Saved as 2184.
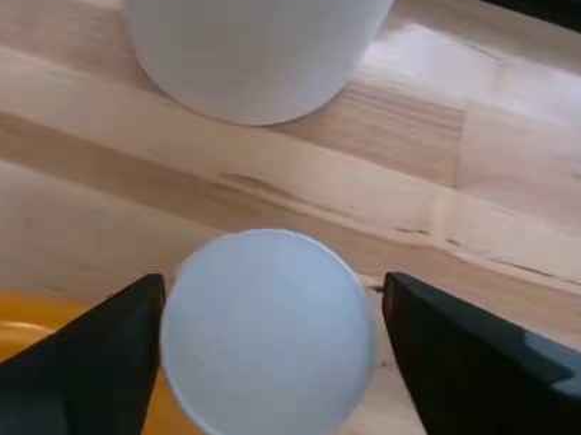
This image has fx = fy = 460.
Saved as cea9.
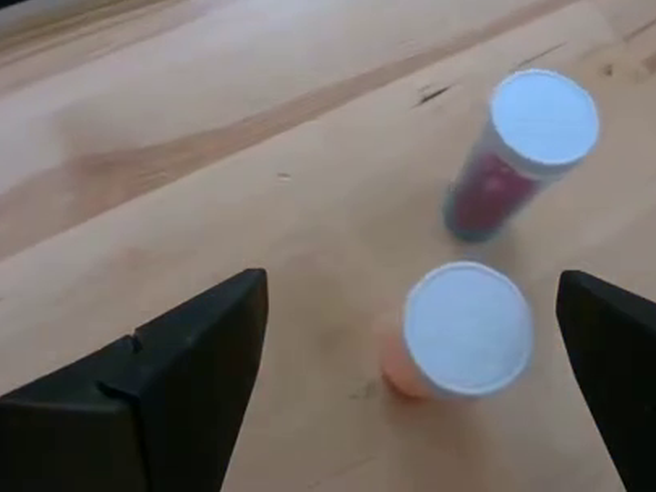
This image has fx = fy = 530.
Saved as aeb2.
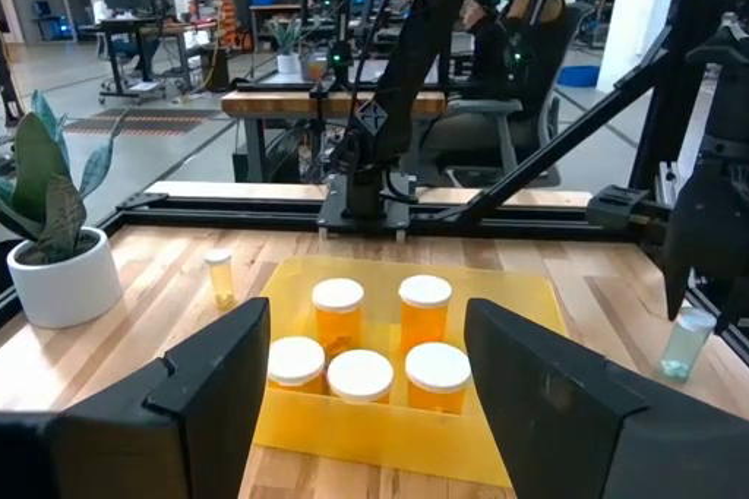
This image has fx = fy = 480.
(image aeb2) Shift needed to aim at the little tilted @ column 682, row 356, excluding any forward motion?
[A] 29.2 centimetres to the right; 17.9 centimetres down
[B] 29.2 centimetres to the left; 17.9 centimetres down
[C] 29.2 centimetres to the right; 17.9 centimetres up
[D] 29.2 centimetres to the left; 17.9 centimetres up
[A]

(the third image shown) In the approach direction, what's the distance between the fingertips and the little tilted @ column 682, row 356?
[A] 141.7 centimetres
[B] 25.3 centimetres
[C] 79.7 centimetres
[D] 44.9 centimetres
[B]

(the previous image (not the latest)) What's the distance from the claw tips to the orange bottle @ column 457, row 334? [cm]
1.1 centimetres.

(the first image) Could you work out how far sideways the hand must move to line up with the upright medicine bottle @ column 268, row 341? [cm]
0.5 centimetres to the left.

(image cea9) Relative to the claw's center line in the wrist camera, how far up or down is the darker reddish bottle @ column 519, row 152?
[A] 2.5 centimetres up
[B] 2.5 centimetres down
[A]

